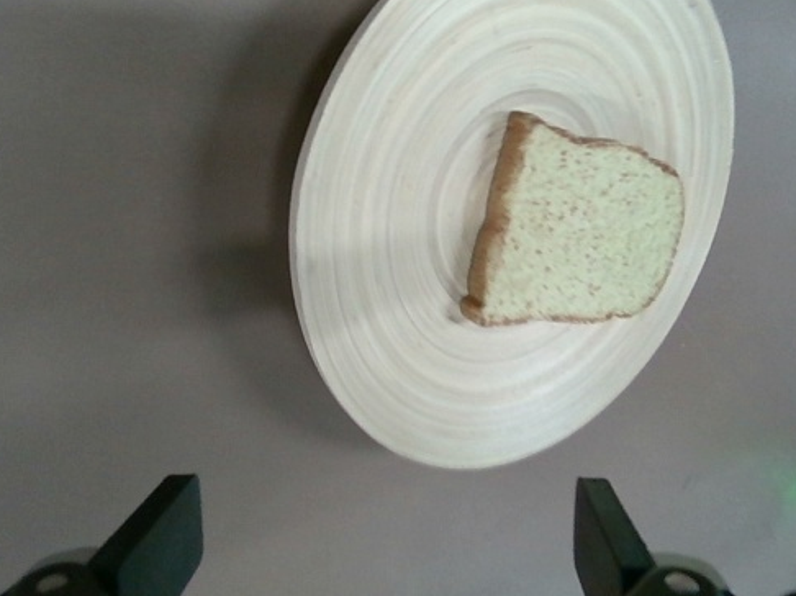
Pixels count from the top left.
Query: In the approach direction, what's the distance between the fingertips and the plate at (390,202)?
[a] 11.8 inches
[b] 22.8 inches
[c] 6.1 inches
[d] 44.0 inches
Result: c
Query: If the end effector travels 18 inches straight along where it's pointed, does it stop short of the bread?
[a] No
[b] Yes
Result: a
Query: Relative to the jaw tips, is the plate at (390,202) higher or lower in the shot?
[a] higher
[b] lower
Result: a
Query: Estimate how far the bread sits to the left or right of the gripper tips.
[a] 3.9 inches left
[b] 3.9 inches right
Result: b
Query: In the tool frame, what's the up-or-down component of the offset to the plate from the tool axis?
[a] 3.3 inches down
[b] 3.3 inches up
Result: b
